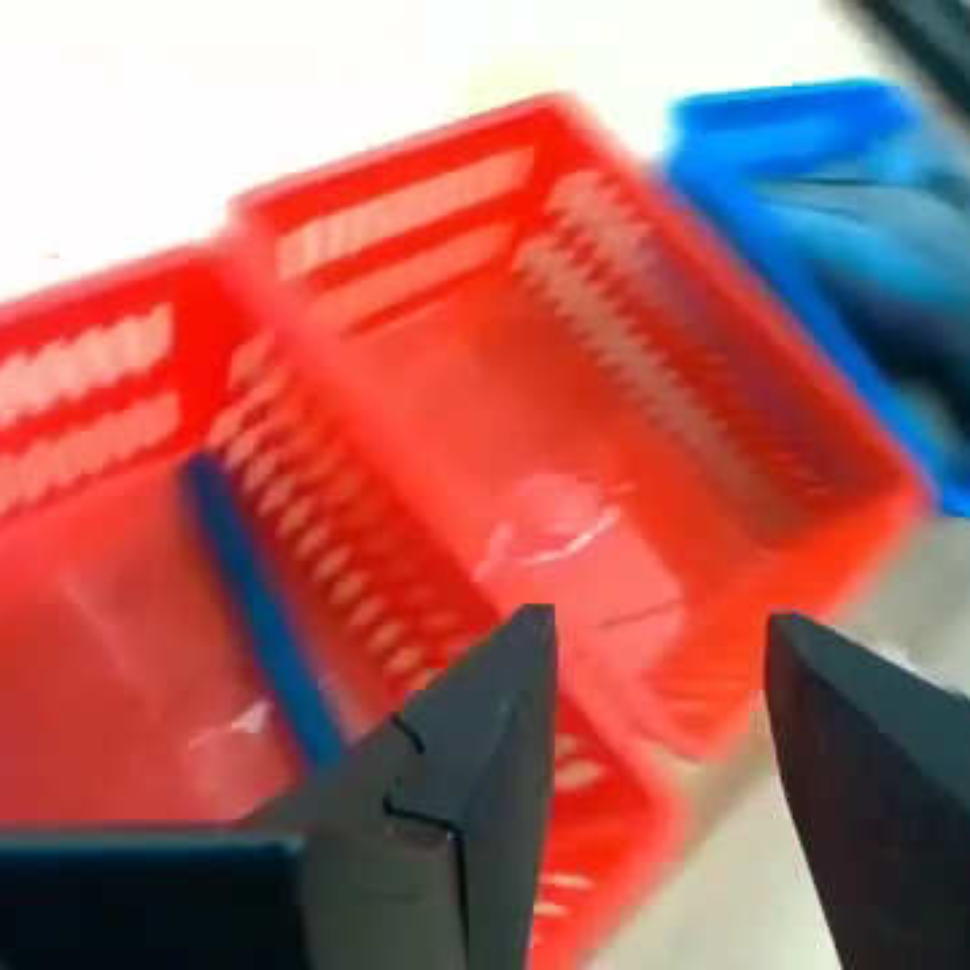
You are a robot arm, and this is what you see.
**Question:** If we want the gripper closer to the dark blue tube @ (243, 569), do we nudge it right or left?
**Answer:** Left

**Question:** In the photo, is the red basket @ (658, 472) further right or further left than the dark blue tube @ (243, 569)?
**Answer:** Right

